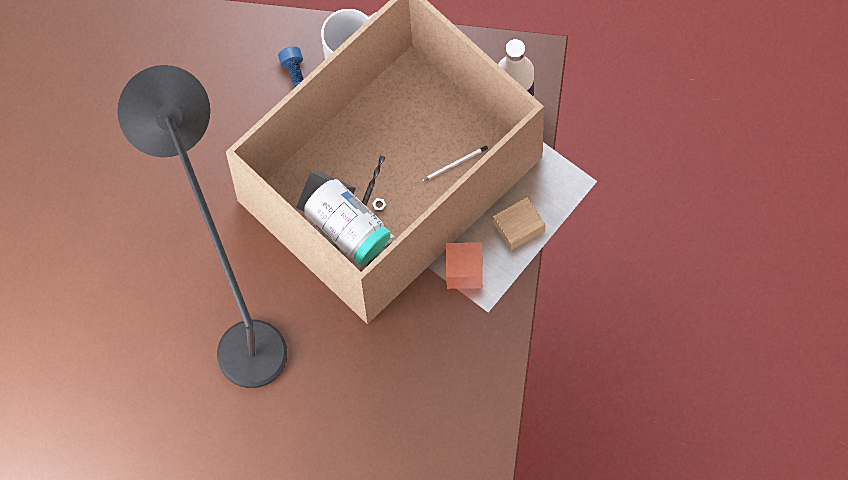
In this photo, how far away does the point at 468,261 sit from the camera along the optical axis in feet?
16.020

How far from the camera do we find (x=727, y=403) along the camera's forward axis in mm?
5572

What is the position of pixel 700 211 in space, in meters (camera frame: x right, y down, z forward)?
(0.512, -0.053, 5.698)

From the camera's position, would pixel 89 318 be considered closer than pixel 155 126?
No

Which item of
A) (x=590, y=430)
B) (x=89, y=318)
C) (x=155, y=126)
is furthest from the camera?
(x=590, y=430)

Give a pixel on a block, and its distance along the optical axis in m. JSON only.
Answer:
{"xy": [519, 223], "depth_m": 4.926}

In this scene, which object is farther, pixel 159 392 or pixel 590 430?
pixel 590 430

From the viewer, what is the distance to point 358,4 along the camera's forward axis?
5.857 m

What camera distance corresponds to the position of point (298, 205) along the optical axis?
4833mm

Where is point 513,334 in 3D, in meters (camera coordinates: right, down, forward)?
(0.143, 0.150, 4.900)

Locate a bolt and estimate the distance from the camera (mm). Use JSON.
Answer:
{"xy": [292, 63], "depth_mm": 5038}

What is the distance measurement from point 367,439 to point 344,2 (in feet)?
4.168

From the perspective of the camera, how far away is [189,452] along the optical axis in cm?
484.9

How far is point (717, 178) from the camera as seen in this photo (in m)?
5.719

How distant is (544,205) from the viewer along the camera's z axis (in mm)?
4972

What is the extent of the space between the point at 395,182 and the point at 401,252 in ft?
0.814

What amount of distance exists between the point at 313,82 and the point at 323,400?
503 mm

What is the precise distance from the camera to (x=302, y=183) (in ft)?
16.382

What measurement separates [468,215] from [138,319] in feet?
1.817
